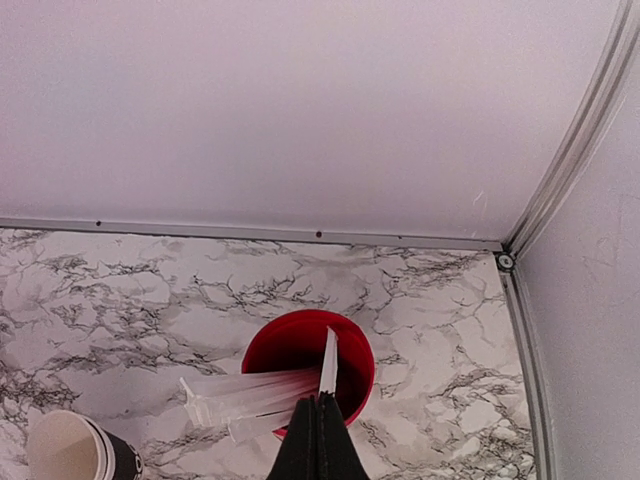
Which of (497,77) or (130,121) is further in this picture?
(130,121)

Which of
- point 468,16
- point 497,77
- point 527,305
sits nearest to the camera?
point 468,16

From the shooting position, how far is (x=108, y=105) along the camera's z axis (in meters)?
0.386

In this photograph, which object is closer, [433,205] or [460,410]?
[460,410]

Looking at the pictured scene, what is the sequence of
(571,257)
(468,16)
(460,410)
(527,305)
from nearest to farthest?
(468,16), (460,410), (571,257), (527,305)

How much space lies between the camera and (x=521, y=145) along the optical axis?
39.6 centimetres

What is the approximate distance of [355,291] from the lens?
0.471 metres

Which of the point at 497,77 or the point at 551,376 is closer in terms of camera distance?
the point at 497,77

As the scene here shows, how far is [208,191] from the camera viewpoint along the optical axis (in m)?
0.500

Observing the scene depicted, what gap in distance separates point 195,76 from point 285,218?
25.6 centimetres

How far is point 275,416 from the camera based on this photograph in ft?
0.742

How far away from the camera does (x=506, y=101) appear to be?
13.84 inches

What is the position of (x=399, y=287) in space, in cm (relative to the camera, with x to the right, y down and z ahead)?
(12.4, 7.1, 47.4)

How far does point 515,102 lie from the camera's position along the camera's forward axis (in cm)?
35.1

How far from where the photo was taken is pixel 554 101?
33.8 cm

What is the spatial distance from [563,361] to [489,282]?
0.170 meters

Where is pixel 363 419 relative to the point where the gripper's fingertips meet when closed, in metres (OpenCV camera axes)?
(0.059, 0.159, 0.266)

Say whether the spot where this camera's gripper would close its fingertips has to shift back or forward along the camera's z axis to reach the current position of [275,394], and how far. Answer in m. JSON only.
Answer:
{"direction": "forward", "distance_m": 0.150}

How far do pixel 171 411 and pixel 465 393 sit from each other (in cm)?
36.3

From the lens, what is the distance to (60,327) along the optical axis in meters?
0.415

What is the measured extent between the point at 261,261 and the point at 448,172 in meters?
0.295

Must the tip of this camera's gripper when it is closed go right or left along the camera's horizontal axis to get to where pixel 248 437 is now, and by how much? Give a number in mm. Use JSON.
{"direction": "left", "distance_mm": 41}

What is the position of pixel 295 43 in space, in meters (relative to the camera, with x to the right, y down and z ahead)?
(-0.017, -0.206, 0.328)

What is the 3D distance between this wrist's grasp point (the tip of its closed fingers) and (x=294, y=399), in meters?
0.186

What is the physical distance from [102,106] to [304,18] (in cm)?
29.2

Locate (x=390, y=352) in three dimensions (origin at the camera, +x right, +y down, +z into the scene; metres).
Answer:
(0.100, 0.146, 0.414)

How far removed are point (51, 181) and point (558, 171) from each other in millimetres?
823
